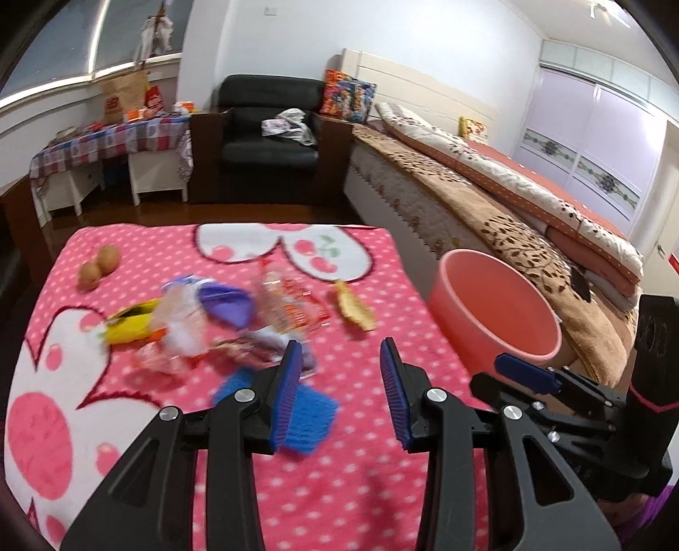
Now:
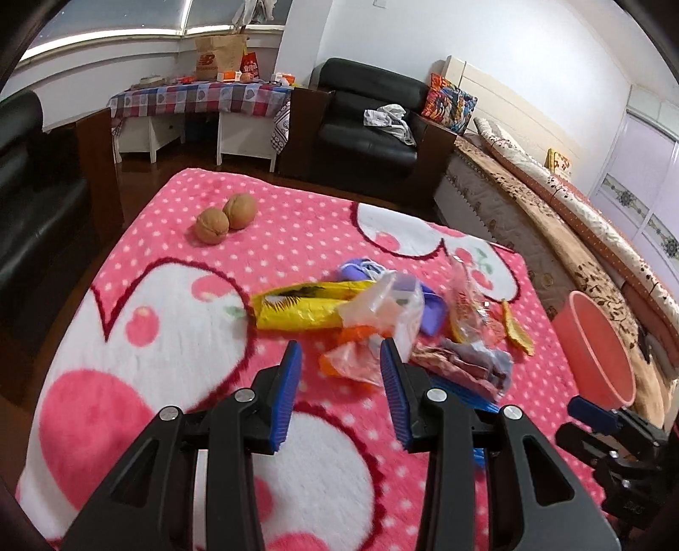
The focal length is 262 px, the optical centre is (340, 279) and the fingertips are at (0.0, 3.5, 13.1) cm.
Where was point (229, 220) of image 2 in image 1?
[99, 268]
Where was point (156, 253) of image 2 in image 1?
[58, 304]
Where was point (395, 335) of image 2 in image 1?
[170, 332]
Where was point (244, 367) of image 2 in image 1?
[106, 373]
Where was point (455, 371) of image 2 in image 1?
[243, 358]
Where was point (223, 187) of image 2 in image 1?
[100, 241]
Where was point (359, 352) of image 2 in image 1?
[160, 351]
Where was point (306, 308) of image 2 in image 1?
[132, 324]
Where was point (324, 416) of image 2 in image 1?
[151, 401]
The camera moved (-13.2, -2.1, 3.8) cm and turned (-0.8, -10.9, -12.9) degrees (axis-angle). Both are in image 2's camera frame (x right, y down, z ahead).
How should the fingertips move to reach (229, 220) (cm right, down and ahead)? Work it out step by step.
Same point in image 1: (99, 268)
Lens distortion: too large to triangulate
Depth by eye: about 23.3 cm
Right of the camera: about -10.7 cm
Down from the camera: about -5.7 cm
Offset = (right, down, depth) - fingertips = (-10.7, -5.7, 23.3) - (0.0, 3.5, 13.1) = (-10.7, -9.2, 10.2) cm
Between the fingers? no
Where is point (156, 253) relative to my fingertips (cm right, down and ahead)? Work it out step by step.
Same point in image 1: (58, 304)
Lens distortion: too large to triangulate
Depth by eye: about 18.9 cm
Right of the camera: about -16.2 cm
Down from the camera: about -2.3 cm
Offset = (right, down, depth) - fingertips = (-16.2, -2.3, 18.9) - (0.0, 3.5, 13.1) = (-16.2, -5.8, 5.8) cm
Between the fingers? no
